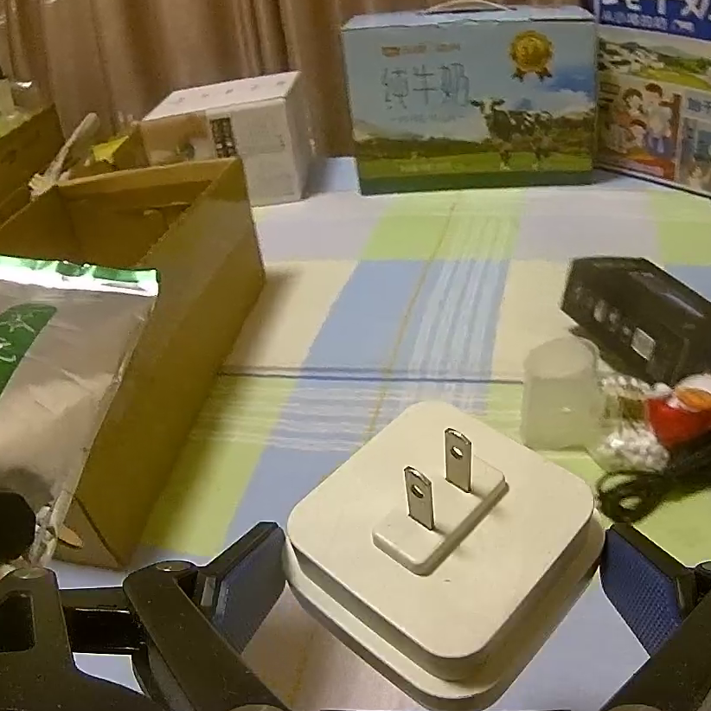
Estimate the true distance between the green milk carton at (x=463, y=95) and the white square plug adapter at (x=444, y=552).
Just about 63.7 centimeters.

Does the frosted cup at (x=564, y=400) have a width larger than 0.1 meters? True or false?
false

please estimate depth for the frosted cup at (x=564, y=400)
It's roughly 41.7 centimeters from the lens.

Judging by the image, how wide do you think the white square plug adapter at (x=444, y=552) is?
I'd say 5.5 centimeters.

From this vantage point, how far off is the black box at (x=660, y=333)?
Close to 40.7 centimeters.

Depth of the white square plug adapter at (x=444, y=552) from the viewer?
Estimated at 11.8 centimeters.

